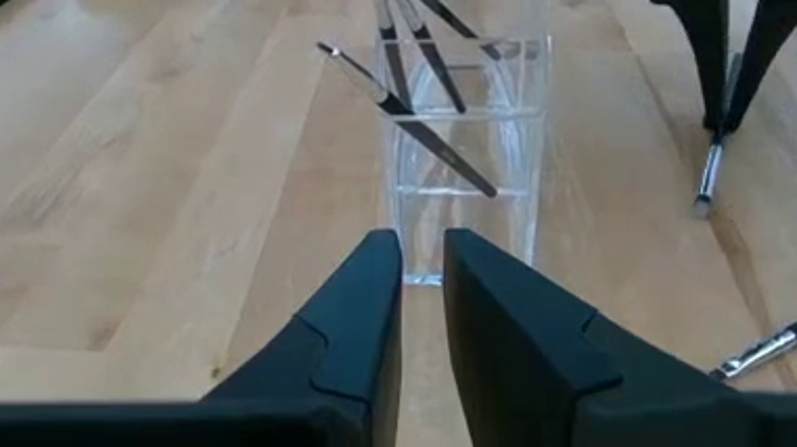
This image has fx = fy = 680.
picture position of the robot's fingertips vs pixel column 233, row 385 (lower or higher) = higher
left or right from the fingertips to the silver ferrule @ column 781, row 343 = right
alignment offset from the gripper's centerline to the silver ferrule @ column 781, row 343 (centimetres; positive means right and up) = [13, -9]
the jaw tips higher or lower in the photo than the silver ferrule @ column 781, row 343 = higher
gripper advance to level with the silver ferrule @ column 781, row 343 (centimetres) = 9
